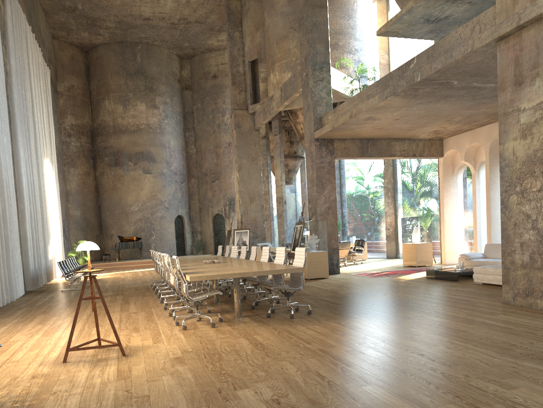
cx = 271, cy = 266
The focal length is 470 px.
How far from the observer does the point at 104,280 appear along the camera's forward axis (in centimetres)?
1594

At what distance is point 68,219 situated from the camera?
2385 cm

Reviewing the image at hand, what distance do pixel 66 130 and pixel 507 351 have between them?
79.9 ft

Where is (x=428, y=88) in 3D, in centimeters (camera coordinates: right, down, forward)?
(299, -340, 889)

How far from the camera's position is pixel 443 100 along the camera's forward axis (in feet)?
32.2

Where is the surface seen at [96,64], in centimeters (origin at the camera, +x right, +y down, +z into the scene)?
(-922, -1066, 2450)

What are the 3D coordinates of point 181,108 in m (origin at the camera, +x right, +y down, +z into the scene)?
(-5.11, -8.98, 26.36)

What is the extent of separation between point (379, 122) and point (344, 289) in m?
4.55

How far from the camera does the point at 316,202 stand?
13.2m

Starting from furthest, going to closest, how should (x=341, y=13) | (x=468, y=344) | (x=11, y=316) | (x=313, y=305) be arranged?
(x=341, y=13)
(x=11, y=316)
(x=313, y=305)
(x=468, y=344)

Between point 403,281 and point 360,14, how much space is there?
1084 centimetres

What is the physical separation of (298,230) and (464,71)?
142ft

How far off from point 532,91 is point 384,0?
14291 mm

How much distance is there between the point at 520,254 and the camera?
6.70 m

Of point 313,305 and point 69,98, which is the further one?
point 69,98

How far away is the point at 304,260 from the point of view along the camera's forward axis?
6.99 m

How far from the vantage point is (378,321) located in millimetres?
6298

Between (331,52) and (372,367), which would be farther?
(331,52)

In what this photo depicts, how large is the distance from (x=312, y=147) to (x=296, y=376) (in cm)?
1018

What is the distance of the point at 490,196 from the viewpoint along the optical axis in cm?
1264

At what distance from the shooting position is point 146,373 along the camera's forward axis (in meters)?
4.42

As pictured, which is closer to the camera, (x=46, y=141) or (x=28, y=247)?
(x=28, y=247)

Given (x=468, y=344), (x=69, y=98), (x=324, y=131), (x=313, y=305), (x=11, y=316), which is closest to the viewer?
(x=468, y=344)
